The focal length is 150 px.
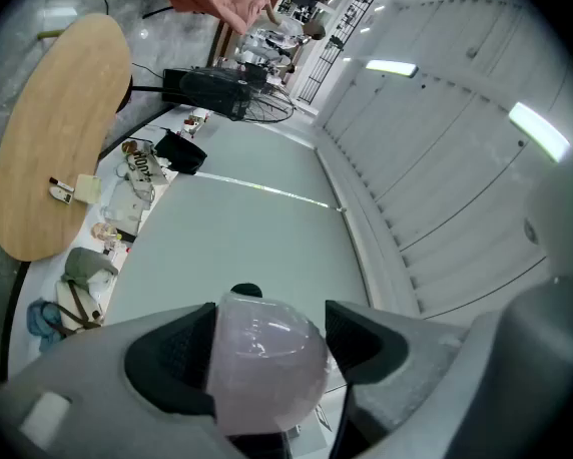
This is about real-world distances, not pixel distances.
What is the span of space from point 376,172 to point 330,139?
5.505ft

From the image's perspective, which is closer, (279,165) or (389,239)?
(389,239)

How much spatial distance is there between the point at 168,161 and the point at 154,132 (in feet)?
1.397

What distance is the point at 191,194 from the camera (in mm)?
1158

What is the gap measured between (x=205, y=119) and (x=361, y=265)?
305.1cm

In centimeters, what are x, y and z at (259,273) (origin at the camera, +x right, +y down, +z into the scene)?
(-19.0, 31.7, 105.7)

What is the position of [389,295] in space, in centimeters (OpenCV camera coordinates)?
(104.0, 65.7, 131.0)

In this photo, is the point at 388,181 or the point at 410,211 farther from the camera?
the point at 388,181

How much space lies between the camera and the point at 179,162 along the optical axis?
115.7 cm

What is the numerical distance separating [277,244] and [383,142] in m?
2.201

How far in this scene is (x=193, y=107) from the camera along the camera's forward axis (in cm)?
162.4

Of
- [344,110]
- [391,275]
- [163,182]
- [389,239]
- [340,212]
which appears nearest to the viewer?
[163,182]

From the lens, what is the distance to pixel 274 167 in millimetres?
1953

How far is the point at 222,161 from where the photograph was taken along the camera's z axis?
157.7 cm

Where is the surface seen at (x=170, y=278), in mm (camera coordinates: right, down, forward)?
(-699, 300, 751)

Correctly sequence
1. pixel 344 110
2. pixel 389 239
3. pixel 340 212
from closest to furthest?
pixel 389 239, pixel 340 212, pixel 344 110

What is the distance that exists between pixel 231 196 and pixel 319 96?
809.8cm

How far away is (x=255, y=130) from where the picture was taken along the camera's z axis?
2379 mm

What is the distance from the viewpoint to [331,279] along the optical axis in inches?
52.17

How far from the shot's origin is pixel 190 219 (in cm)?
102.8

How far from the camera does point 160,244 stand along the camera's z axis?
2.702ft

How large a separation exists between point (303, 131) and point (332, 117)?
1185 mm

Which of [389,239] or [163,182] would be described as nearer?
[163,182]
